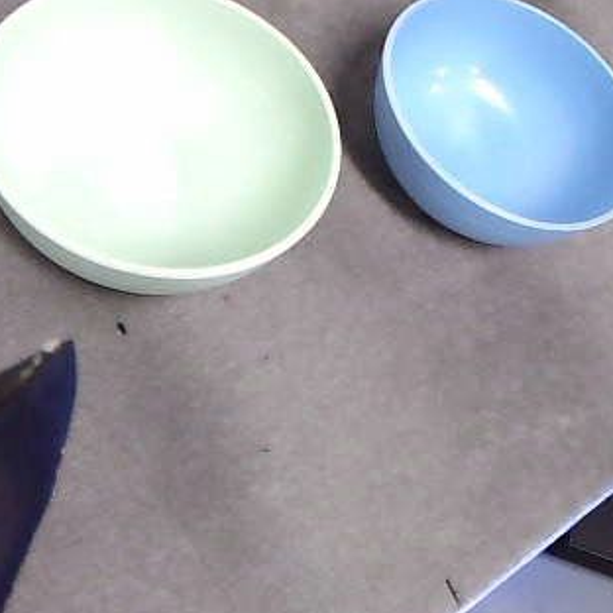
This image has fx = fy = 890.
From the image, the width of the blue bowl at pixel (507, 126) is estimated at 13.2 cm.
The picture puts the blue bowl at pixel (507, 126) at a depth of 46.5 cm.
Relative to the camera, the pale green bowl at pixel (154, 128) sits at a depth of 38.3 cm.
